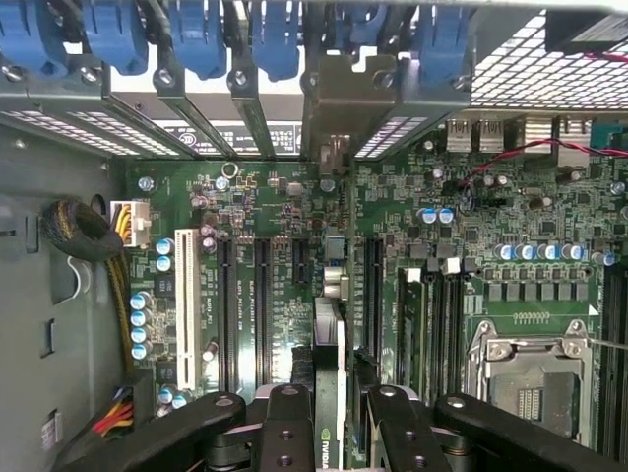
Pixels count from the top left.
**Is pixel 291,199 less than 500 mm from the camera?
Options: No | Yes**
Yes

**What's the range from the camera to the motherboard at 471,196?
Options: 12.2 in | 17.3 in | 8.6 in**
8.6 in

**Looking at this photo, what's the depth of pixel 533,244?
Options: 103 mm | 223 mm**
223 mm

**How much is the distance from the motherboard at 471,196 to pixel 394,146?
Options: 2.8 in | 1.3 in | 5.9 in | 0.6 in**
2.8 in

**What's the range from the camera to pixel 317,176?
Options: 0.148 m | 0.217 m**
0.217 m

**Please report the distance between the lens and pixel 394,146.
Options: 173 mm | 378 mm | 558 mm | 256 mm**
173 mm

